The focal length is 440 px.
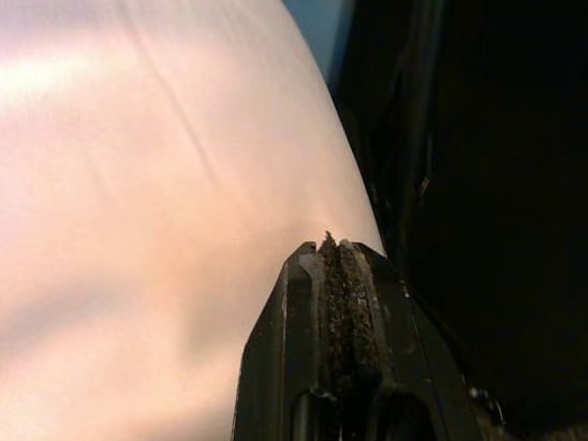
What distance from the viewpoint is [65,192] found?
0.098 m

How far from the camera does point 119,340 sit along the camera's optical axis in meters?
0.094

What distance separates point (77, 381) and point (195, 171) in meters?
0.055

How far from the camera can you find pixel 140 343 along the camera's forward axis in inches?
3.75

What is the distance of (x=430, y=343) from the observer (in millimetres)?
74

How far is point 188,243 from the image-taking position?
106mm

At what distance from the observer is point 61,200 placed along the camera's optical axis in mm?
97

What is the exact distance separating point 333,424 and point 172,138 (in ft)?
0.262

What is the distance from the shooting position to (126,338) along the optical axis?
0.095 m

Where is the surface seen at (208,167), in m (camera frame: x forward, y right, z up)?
(0.115, -0.023, 0.014)

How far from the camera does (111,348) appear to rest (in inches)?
3.68

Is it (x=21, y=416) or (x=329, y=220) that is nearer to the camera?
(x=21, y=416)

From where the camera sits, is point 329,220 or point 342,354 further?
point 329,220

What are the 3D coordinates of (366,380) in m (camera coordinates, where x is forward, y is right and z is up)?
(0.069, 0.011, -0.025)

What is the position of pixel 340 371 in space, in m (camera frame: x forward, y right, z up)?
(0.070, 0.007, -0.024)

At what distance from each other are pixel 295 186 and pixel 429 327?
0.061 m

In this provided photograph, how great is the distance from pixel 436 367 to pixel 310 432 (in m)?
0.023

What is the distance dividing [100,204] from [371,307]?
66mm

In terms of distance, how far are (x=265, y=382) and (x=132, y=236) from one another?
5.1 centimetres

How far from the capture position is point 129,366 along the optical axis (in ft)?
0.307
